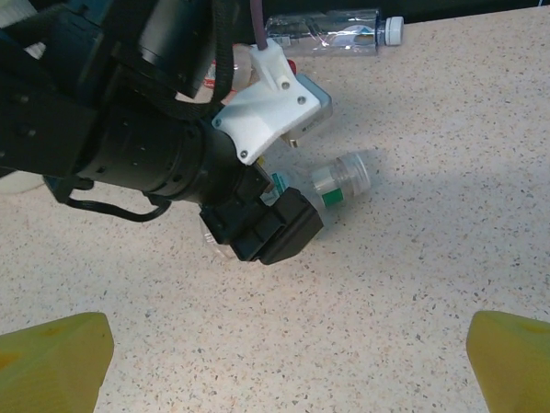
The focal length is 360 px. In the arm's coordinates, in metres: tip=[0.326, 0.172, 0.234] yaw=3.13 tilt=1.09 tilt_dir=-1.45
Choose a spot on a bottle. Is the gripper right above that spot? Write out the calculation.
Bottle: pixel (335, 32)
Spot straight below the gripper: (363, 407)
Gap right in the image ≈ 0.023 m, after correcting for the viewing angle (in raw pixels, the point is left of the landing spot)
Gap up in the image ≈ 0.412 m
Image right, in the arm's axes = (cos(yaw), sin(yaw)) = (cos(3.13), sin(3.13)) = (-1.000, 0.012)
Image up, in the arm's axes = (-sin(yaw), cos(yaw)) = (-0.012, -1.000)
Move = gap right · image right + gap up · image up = 0.023 · (-1.000, 0.012) + 0.412 · (-0.012, -1.000) = (-0.028, -0.412) m
Target = tip + move = (0.326, 0.172) + (-0.028, -0.412) = (0.298, -0.240) m
Distance to move = √((-0.028)² + (-0.412)²) = 0.413 m
Lined up (within 0.02 m)? 0.413 ≥ 0.02, so no
